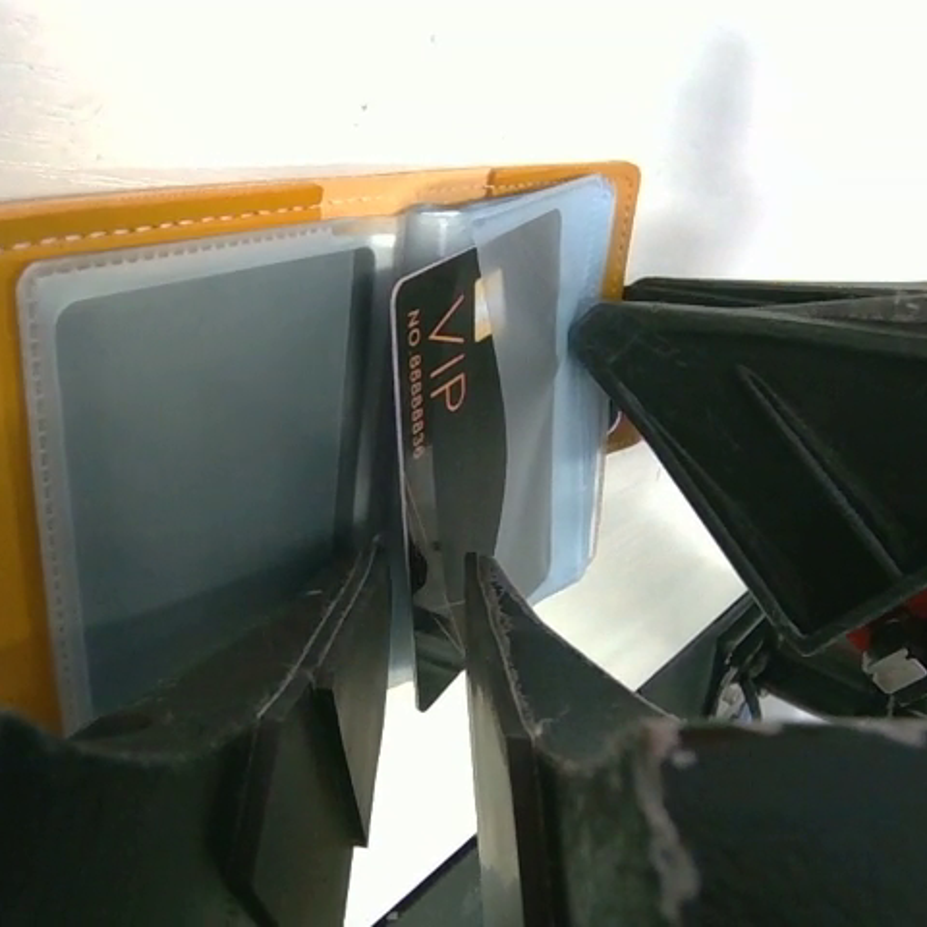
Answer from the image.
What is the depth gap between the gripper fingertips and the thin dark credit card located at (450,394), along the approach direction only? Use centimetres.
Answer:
2.2 centimetres
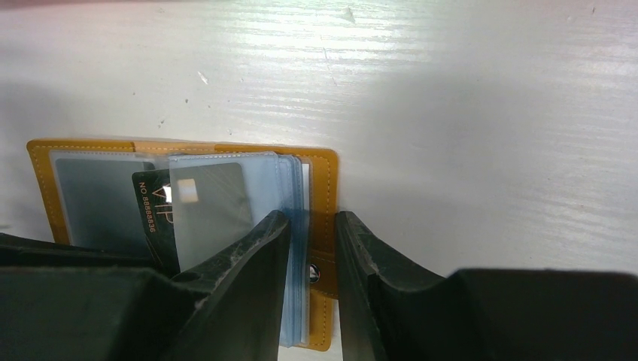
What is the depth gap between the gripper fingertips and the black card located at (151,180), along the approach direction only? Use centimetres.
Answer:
1.8 centimetres
